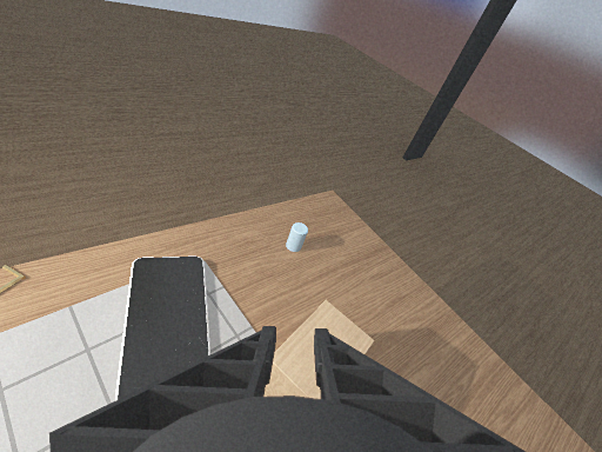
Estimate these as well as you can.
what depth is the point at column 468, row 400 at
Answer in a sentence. That's 34.3 centimeters.
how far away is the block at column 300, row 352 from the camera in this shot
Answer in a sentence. The depth is 24.6 centimeters.
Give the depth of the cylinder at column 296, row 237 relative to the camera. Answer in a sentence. The depth is 41.1 centimeters.
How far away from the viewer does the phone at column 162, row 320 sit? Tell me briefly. Around 30.5 centimeters.
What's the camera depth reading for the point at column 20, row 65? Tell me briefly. Somewhere near 206.8 centimeters.
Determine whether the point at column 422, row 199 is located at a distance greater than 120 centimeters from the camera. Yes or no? Yes.
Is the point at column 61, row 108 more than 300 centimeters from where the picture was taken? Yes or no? No.
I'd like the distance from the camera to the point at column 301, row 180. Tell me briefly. Estimated at 198.8 centimeters.
